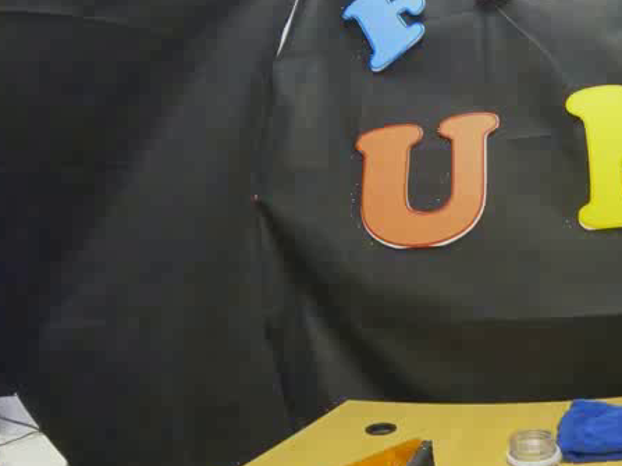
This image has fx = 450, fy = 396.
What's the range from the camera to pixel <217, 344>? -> Somewhere near 88 cm.
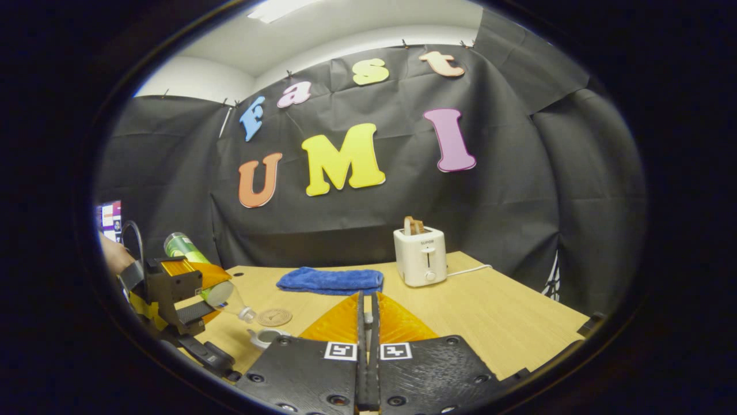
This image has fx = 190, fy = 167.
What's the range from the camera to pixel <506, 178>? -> Somewhere near 56 cm.
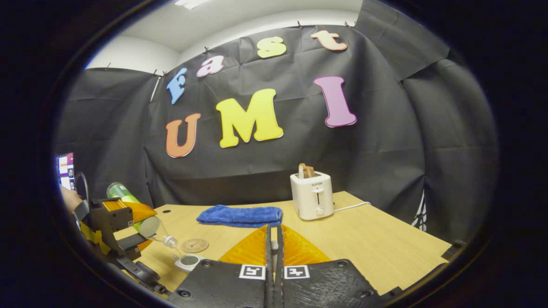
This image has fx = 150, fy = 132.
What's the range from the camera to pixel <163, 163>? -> Somewhere near 84 cm.
